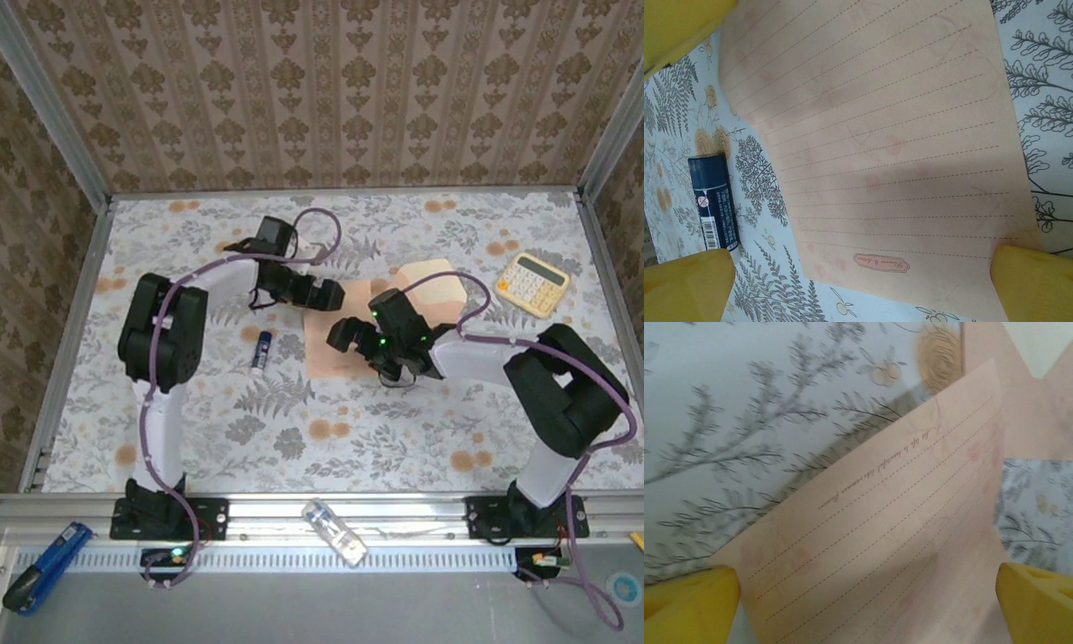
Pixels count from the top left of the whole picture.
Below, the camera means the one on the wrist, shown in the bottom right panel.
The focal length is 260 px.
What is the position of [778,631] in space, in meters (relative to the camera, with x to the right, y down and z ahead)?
(-0.033, 0.058, 0.102)

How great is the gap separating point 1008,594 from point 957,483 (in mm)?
66

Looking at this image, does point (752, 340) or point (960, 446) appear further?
point (960, 446)

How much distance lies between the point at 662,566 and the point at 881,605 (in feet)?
0.297

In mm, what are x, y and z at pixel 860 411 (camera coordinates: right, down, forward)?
(0, -34, 124)

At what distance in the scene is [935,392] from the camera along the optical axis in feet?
0.482

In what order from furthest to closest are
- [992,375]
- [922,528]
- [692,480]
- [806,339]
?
1. [992,375]
2. [922,528]
3. [806,339]
4. [692,480]

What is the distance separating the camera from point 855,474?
117mm

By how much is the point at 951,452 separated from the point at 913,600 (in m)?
0.079

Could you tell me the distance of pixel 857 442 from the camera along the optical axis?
122 mm

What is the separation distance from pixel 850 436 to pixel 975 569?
0.366 ft

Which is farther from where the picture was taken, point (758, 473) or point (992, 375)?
point (992, 375)

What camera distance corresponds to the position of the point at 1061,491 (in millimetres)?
210

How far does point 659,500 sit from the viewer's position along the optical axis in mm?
86

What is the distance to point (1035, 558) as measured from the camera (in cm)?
19.0

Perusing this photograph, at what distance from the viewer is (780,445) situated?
106 mm

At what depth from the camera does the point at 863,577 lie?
4.70 inches

